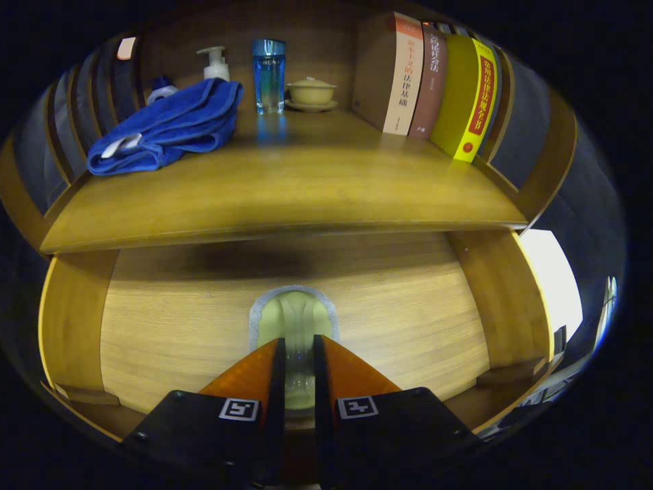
the countertop at (x=290, y=184) vs the small lidded bowl at (x=311, y=92) farther: small lidded bowl
the spot at (x=215, y=161) depth estimate (cm): 17.3
distance the spot at (x=215, y=161) to the countertop at (x=290, y=184) (cm): 8.6
the spot at (x=419, y=352) z-depth (cm): 19.9
the spot at (x=111, y=243) → the small lidded bowl at (x=311, y=92) length (cm): 34.9
larger camera distance the folded blue towel at (x=168, y=126) or the spot at (x=111, y=243): folded blue towel at (x=168, y=126)
shallower of the spot at (x=137, y=271) and the spot at (x=314, y=168): spot at (x=314, y=168)
